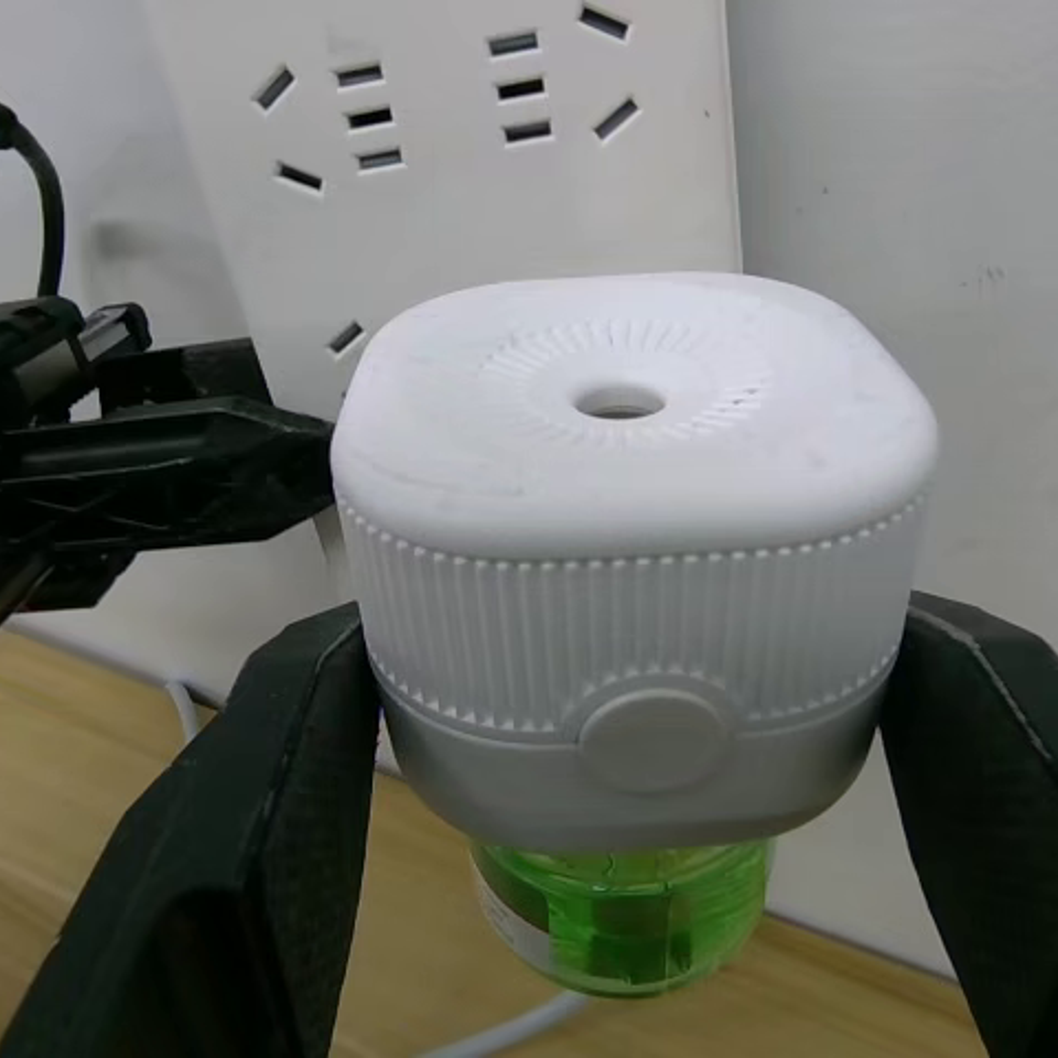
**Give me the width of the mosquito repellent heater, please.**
51 millimeters

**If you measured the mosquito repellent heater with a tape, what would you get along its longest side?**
92 millimeters

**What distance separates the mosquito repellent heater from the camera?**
68 millimeters

